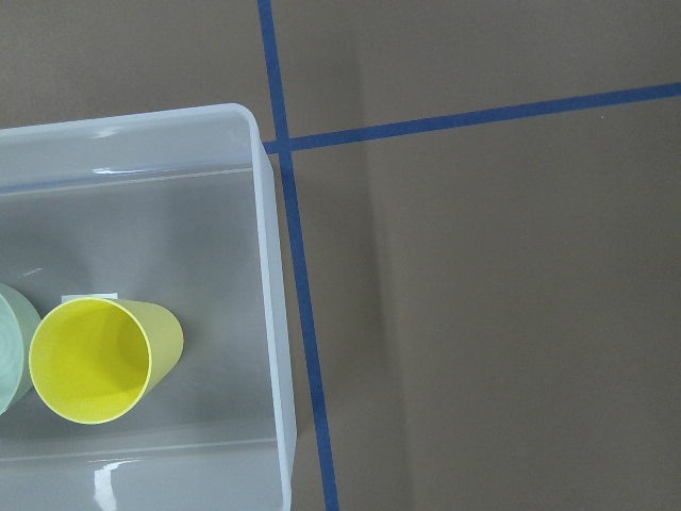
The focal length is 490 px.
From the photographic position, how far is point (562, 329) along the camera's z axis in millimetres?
368

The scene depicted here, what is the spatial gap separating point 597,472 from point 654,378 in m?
0.082

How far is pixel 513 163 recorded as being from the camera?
0.372m

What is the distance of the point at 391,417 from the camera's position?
372 millimetres

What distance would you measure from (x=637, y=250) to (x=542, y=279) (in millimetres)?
74

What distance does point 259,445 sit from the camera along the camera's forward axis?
37.4 centimetres

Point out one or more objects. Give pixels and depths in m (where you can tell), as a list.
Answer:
- box wall (273,320)
- cup (90,359): 0.348 m
- bowl (9,343): 0.385 m

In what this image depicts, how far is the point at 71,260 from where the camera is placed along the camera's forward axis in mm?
383

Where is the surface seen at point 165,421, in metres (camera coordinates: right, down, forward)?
(-0.134, 0.124, 0.378)

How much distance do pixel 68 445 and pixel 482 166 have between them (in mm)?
382

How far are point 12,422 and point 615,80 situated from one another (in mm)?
530

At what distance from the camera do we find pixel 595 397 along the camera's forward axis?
36.7cm

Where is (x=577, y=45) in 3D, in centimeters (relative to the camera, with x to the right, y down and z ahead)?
(17.8, -16.0, 37.1)

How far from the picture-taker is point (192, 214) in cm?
37.9

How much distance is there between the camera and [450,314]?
1.218 ft
